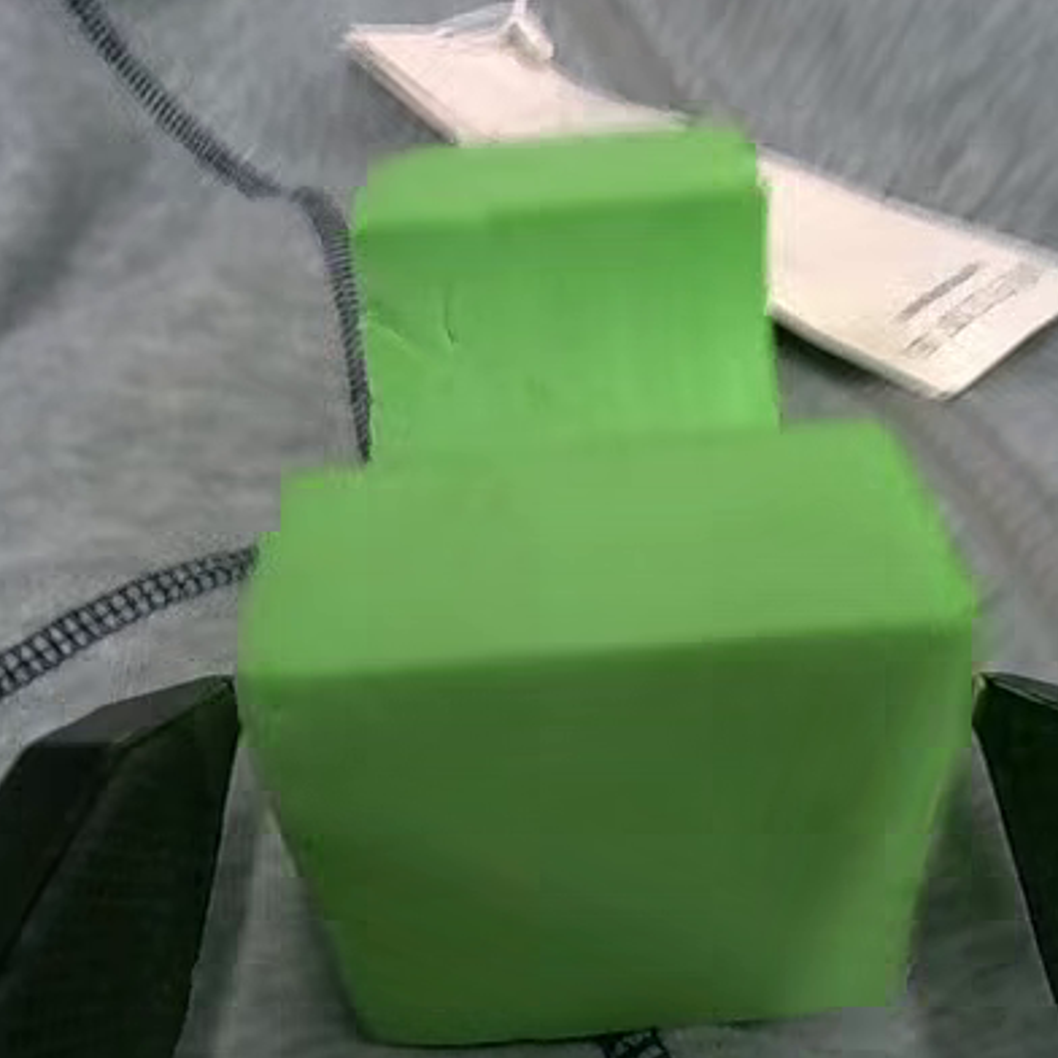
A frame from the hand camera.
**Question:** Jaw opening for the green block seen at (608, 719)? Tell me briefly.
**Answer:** 0.048 m wide.

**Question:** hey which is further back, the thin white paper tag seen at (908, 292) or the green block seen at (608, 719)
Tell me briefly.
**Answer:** The thin white paper tag, by depth.

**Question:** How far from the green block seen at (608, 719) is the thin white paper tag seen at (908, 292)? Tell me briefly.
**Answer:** Close to 0.108 m.

